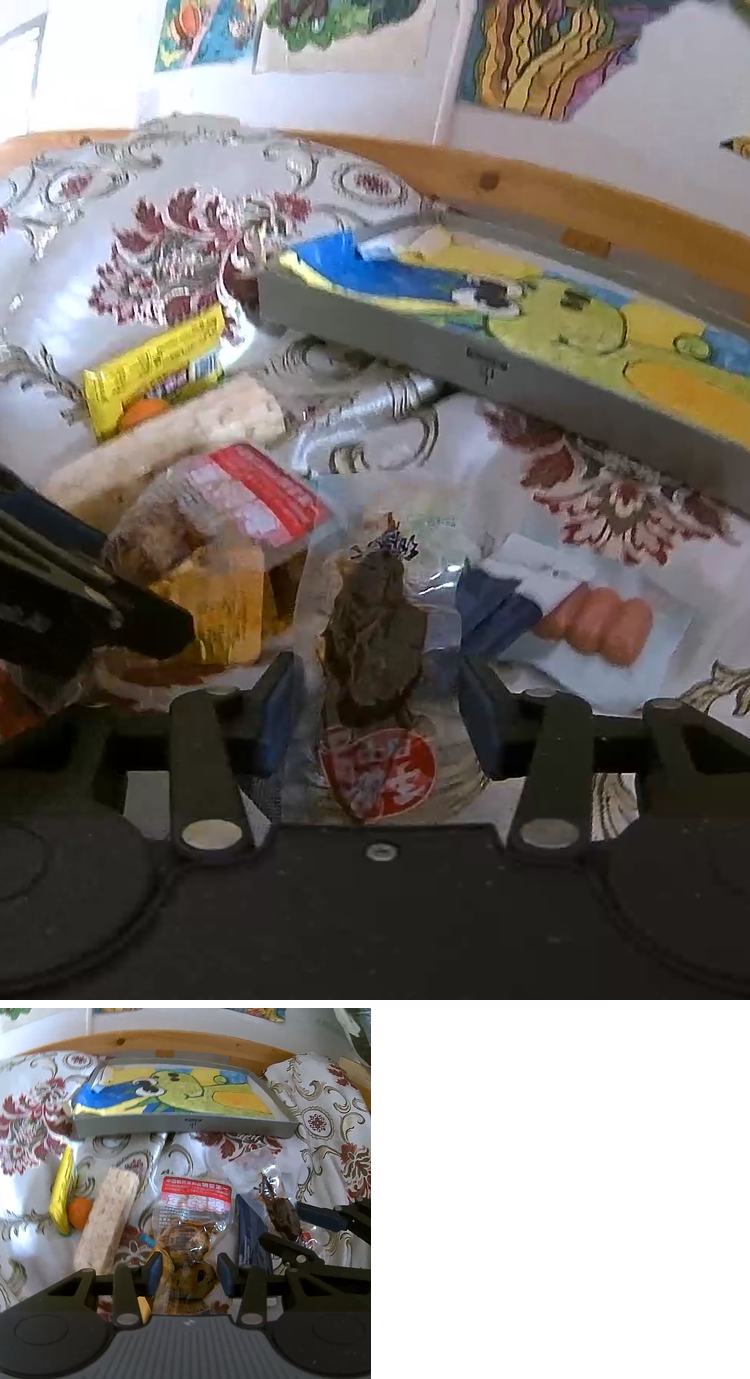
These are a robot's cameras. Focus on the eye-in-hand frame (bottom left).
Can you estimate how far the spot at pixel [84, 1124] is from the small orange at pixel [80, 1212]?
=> 4.9 in
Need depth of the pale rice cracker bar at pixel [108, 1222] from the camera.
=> 8.1 in
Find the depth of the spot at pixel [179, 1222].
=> 6.1 in
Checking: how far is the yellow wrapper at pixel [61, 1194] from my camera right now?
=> 7.8 in
